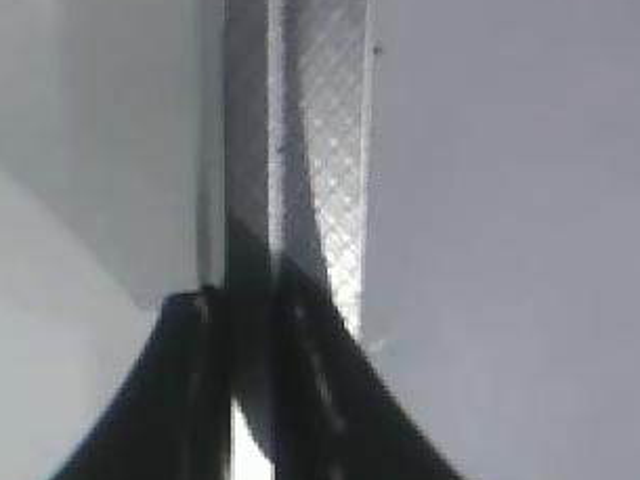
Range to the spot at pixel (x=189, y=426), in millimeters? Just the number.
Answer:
91
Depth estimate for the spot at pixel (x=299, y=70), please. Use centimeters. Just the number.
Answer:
12
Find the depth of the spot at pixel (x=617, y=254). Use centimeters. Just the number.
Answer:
14
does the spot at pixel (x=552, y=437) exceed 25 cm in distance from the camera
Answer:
No.
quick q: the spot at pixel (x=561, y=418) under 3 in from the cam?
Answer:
No.
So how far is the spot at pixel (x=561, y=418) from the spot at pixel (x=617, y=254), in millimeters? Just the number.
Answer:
26
